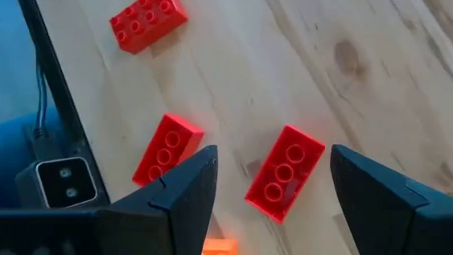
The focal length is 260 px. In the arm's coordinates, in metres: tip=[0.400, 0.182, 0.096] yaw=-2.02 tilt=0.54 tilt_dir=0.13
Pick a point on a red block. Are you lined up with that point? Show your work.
Red block: pixel (297, 151)
Where the gripper would land: (303, 145)
Gap right in the image ≈ -0.005 m
Gap up in the image ≈ -0.004 m
Image right, in the arm's axes = (cos(yaw), sin(yaw)) = (cos(-2.02), sin(-2.02)) = (-0.434, -0.901)
Image up, in the arm's axes = (-sin(yaw), cos(yaw)) = (0.901, -0.434)
Move = gap right × image right + gap up × image up = -0.005 × (-0.434, -0.901) + (-0.004) × (0.901, -0.434) = (-0.001, 0.006) m
Target = tip + move = (0.400, 0.182) + (-0.001, 0.006) = (0.399, 0.188) m
Length of the move = √((-0.001)² + 0.006²) = 0.006 m
Lined up (within 0.02 m)? 0.006 < 0.02, so yes
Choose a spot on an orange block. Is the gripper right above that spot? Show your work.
Orange block: pixel (221, 244)
Where the gripper would land: (303, 145)
Gap right in the image ≈ -0.067 m
Gap up in the image ≈ -0.080 m
Image right, in the arm's axes = (cos(yaw), sin(yaw)) = (cos(-2.02), sin(-2.02)) = (-0.434, -0.901)
Image up, in the arm's axes = (-sin(yaw), cos(yaw)) = (0.901, -0.434)
Move = gap right × image right + gap up × image up = -0.067 × (-0.434, -0.901) + (-0.080) × (0.901, -0.434) = (-0.043, 0.095) m
Target = tip + move = (0.400, 0.182) + (-0.043, 0.095) = (0.357, 0.277) m
Length of the move = √((-0.043)² + 0.095²) = 0.104 m
Lined up (within 0.02 m)? 0.104 ≥ 0.02, so no
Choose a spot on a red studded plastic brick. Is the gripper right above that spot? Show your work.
Red studded plastic brick: pixel (173, 145)
Where the gripper would land: (303, 145)
Gap right in the image ≈ -0.104 m
Gap up in the image ≈ -0.001 m
Image right, in the arm's axes = (cos(yaw), sin(yaw)) = (cos(-2.02), sin(-2.02)) = (-0.434, -0.901)
Image up, in the arm's axes = (-sin(yaw), cos(yaw)) = (0.901, -0.434)
Move = gap right × image right + gap up × image up = -0.104 × (-0.434, -0.901) + (-0.001) × (0.901, -0.434) = (0.044, 0.094) m
Target = tip + move = (0.400, 0.182) + (0.044, 0.094) = (0.444, 0.276) m
Length of the move = √(0.044² + 0.094²) = 0.104 m
Lined up (within 0.02 m)? 0.104 ≥ 0.02, so no
